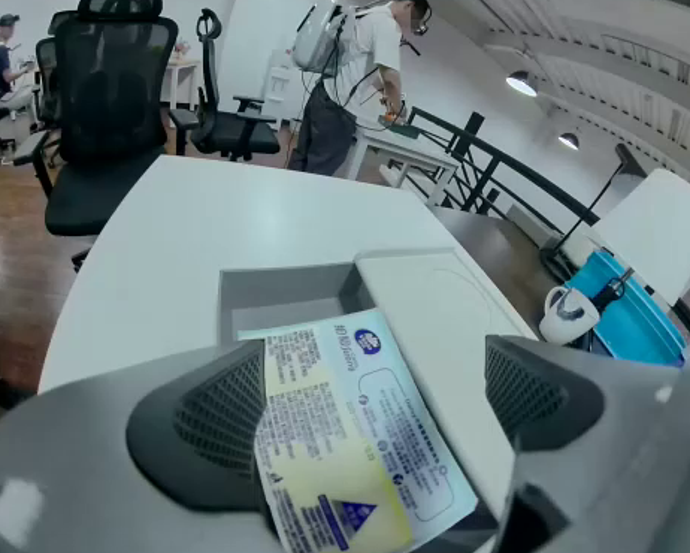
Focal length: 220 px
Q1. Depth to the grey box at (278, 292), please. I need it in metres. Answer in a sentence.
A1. The camera is 0.217 meters from the grey box at (278, 292).

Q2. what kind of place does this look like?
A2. an office or workspace

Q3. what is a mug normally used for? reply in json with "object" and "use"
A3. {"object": "mug", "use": "drinking hot drinks like coffee or tea"}

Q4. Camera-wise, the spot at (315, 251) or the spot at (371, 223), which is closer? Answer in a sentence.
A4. The nearer one is the spot at (315, 251).

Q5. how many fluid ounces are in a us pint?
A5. there are 16 us fluid ounces in a us pint.

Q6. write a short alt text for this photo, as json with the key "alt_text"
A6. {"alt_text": "a gripper holding a printed packet over a white table, with a person standing in the background"}

